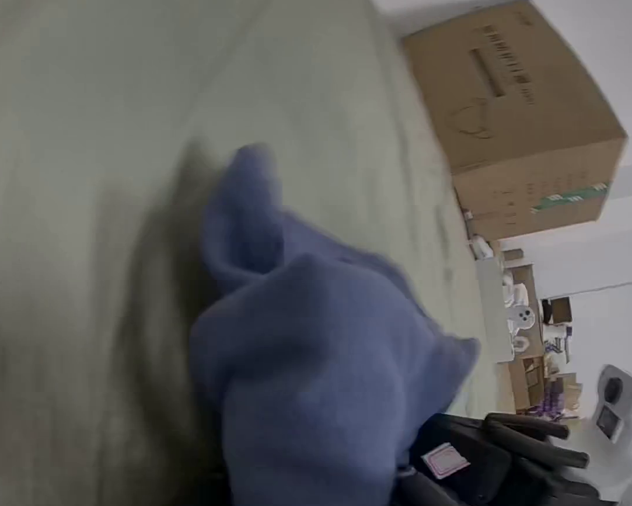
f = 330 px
What's the distance from my viewpoint to point (160, 488)? I need it in meters. Number only.
=> 0.059
What's the distance from my viewpoint to point (423, 301)? I need it in meters. Number only.
=> 0.279
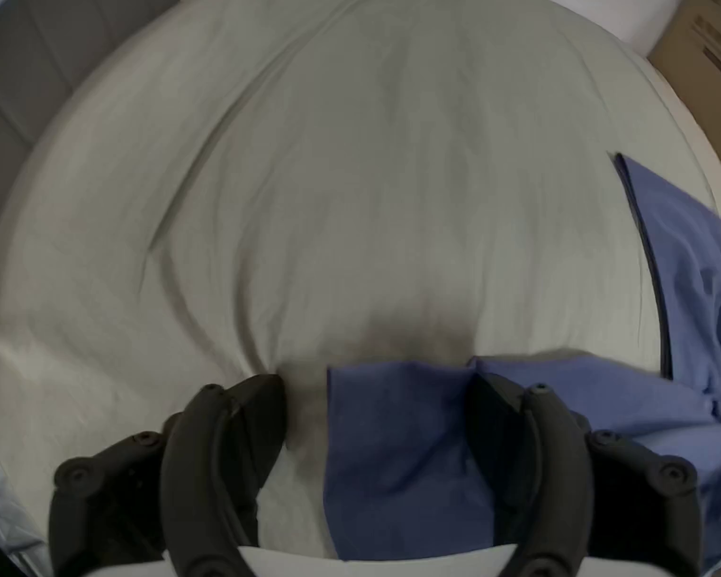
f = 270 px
What's the distance from my viewpoint to point (477, 256)? I need it in meters. Number only.
=> 0.095
What's the distance from my viewpoint to point (139, 211)? I need it in meters. Number only.
=> 0.104
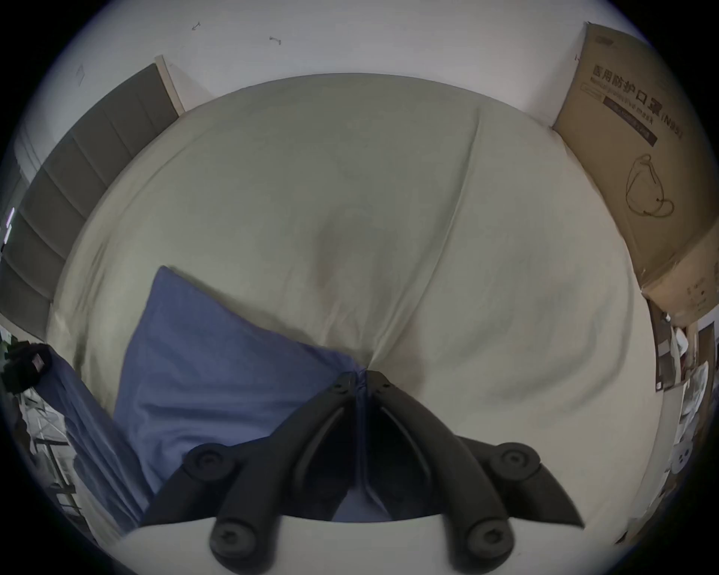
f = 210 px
What's the distance from my viewpoint to point (272, 145)? I need it in meters. Number only.
=> 0.212
What's the distance from my viewpoint to point (327, 334)? I need it in meters. Number only.
=> 0.120
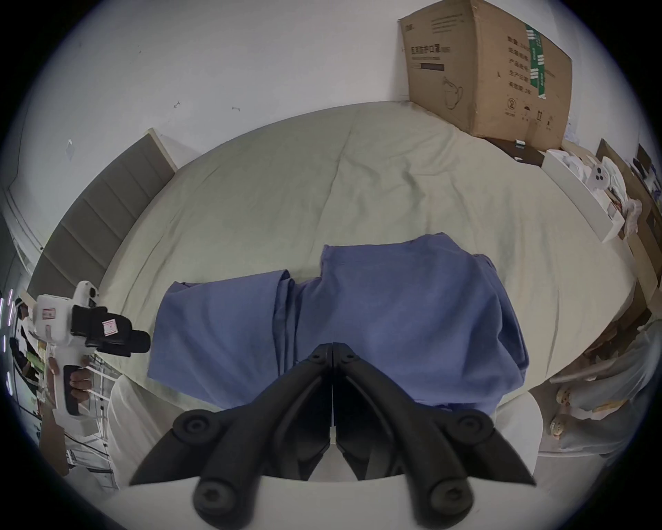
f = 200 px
What's the distance from my viewpoint to point (252, 166)? I need it in meters. Number only.
=> 0.492
What's the distance from my viewpoint to point (332, 176)? I need it in meters. Number only.
=> 0.357
